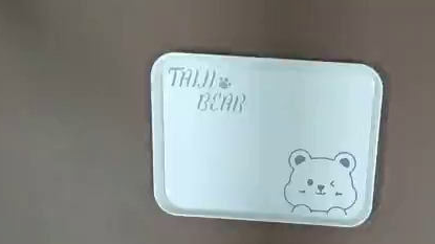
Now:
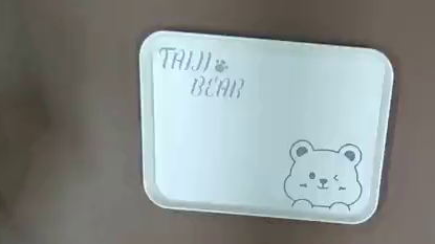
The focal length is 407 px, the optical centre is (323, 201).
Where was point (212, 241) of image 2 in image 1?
out of view
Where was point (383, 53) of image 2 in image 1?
[372, 68]
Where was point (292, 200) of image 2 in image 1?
[292, 205]
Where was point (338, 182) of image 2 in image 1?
[334, 188]
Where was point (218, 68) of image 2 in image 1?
[222, 85]
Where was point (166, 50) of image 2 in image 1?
[175, 70]
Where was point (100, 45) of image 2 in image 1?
[115, 67]
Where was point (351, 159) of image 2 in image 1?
[346, 166]
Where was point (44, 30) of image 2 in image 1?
[66, 55]
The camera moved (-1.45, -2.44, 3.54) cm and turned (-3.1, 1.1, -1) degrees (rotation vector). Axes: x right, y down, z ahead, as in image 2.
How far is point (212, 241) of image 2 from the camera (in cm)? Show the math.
Same point in image 1: out of view, so can't triangulate
Depth by eye: about 56.1 cm
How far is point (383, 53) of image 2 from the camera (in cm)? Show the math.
Same point in image 1: (372, 68)
Lens distortion: small
Corrected for the turn = (372, 68) rotated by (3.1, -1.1, 1) degrees = (368, 44)
Disparity in x = 368 - 383 = -15 px
Pixels from centre = 368 - 323 = 45 px
Depth = (focal length * move right - pixels from centre * move ahead) / disparity = (407 * (-1.45) - 45 * 3.54) / (-15) = (-590.15 - 159.3) / (-15) = -749.45 / (-15) = 50.0 cm
